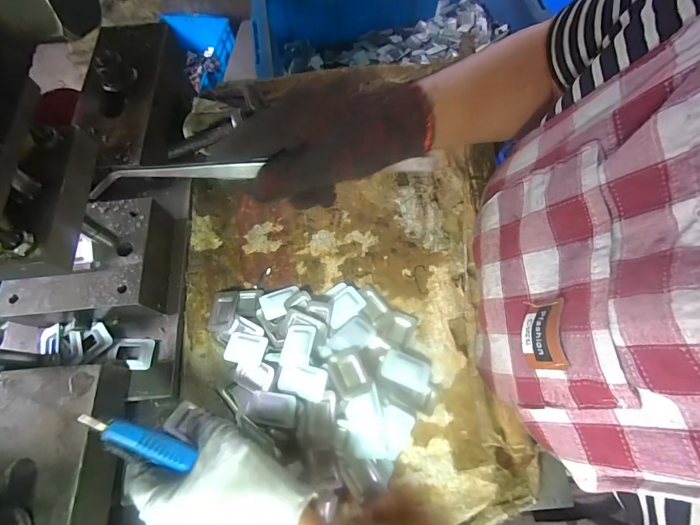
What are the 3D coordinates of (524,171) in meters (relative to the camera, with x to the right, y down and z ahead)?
(0.131, -0.068, 0.265)

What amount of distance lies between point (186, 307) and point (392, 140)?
23.8 centimetres

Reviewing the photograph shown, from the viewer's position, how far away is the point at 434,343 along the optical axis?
1.083 feet

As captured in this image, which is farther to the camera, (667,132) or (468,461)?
(468,461)

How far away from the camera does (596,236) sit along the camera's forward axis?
20.4 centimetres

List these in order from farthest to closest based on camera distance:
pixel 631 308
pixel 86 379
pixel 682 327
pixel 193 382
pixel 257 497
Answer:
pixel 193 382 > pixel 86 379 > pixel 257 497 > pixel 631 308 > pixel 682 327

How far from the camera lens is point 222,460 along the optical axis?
222 mm

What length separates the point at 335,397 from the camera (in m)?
0.293

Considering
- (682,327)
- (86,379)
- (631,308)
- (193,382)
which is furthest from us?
(193,382)

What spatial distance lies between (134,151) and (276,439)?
0.294 metres

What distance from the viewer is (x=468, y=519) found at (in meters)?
0.268

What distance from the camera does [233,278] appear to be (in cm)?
36.2

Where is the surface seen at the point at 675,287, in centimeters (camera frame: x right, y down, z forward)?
(14.8, 1.1, 16.0)

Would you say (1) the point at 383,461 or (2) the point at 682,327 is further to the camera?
(1) the point at 383,461

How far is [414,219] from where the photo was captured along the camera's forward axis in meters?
0.385

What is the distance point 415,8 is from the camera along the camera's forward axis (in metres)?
0.756

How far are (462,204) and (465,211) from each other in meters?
0.011

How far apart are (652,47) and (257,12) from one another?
59.4 centimetres

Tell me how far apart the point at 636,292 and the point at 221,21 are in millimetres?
1674

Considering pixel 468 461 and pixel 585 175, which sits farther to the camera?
pixel 468 461

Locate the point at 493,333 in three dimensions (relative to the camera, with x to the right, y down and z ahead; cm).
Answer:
(11.0, 5.5, 27.1)

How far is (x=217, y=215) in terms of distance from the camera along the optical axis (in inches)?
15.09

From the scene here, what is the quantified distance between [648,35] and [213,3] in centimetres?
161.9
